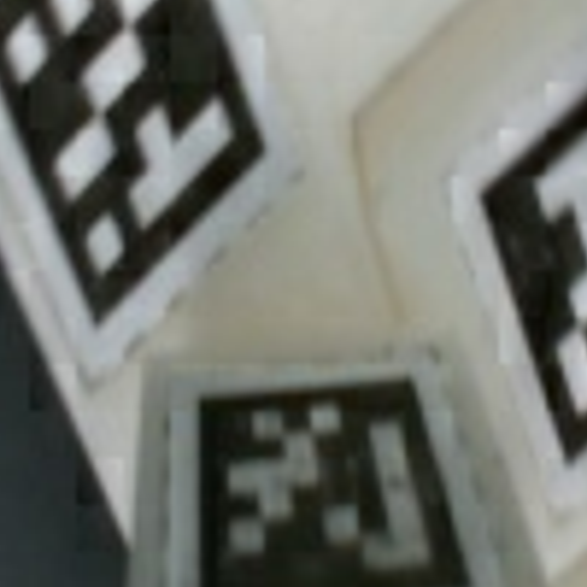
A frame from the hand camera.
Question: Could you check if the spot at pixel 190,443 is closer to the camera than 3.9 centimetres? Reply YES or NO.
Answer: NO

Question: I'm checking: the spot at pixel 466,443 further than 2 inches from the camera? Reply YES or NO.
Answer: YES

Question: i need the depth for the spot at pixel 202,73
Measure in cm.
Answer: 8.6 centimetres

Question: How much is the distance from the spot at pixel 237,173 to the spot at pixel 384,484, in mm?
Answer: 25 millimetres

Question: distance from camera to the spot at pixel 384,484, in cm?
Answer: 7.3 centimetres

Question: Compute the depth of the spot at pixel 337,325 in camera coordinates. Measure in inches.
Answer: 3.7 inches

